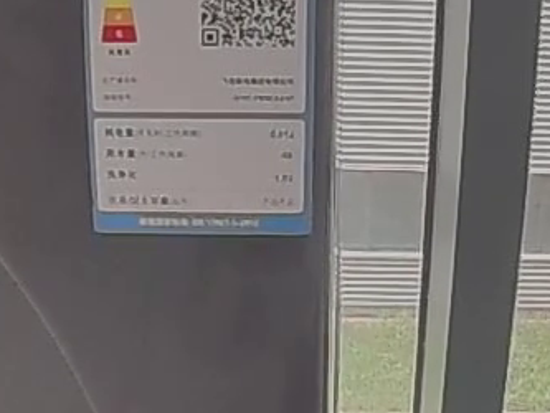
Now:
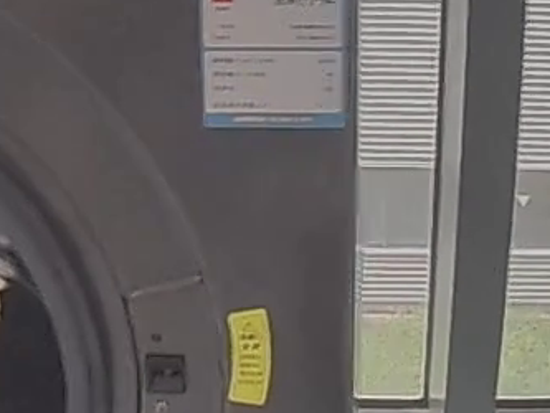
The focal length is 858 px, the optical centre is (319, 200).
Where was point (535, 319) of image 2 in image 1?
[537, 372]
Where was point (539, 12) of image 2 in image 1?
[545, 17]
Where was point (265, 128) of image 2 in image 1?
[189, 233]
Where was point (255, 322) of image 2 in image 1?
out of view
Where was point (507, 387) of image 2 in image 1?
out of view
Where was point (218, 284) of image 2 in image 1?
out of view
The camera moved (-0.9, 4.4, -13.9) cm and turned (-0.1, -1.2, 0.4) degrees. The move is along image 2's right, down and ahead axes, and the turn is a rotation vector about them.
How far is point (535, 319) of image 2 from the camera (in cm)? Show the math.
In image 1: (537, 372)
Lens distortion: too large to triangulate
Estimated depth ≈ 117.3 cm
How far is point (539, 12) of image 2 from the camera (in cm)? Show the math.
In image 1: (545, 17)
Lens distortion: too large to triangulate
Estimated depth ≈ 104.5 cm
